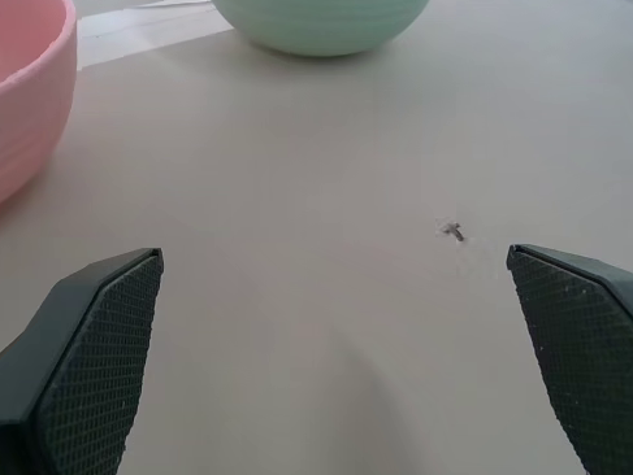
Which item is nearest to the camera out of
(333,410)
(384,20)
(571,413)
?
(571,413)

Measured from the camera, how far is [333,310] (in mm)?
161

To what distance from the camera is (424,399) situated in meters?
0.142

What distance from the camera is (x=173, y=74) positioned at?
0.848ft

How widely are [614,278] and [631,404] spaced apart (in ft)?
0.060

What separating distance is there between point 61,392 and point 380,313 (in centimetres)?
11.3

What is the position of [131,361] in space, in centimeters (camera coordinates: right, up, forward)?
(-3.0, -2.1, 8.4)

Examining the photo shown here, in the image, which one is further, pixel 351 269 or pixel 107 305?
pixel 351 269

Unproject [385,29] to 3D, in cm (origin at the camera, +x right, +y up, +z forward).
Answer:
(3.3, 10.0, 24.4)

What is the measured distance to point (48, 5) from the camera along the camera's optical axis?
0.177 m

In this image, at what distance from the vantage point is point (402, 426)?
136 millimetres

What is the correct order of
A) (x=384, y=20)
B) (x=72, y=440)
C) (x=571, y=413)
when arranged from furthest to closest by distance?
(x=384, y=20) > (x=571, y=413) > (x=72, y=440)

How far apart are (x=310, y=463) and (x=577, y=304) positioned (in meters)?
0.076

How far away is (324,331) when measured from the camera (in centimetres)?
15.6

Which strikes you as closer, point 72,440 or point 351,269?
point 72,440

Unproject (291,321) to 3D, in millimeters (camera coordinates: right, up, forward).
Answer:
(-8, -25, 157)

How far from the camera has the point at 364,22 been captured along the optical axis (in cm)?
23.4

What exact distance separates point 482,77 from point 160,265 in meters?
0.229

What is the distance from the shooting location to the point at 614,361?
0.241ft

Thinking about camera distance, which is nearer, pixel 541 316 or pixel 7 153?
pixel 541 316

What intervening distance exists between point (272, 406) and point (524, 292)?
2.81 inches

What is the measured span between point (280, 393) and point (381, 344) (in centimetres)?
3.4

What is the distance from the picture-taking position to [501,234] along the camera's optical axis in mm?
190
